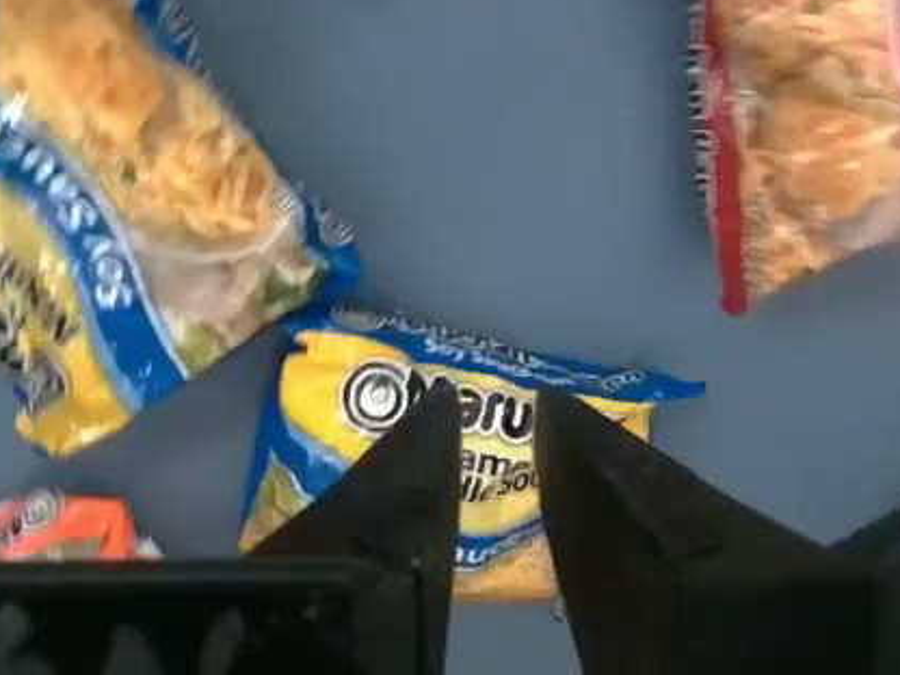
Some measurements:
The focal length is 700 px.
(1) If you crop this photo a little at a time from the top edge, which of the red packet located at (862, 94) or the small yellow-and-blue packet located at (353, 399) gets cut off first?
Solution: the red packet
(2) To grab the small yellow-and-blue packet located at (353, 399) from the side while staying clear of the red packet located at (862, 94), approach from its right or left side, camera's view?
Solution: left
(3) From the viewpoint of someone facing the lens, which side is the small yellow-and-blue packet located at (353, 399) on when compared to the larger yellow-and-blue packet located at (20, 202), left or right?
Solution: left
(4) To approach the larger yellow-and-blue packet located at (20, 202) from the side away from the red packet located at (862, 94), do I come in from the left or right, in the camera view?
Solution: left
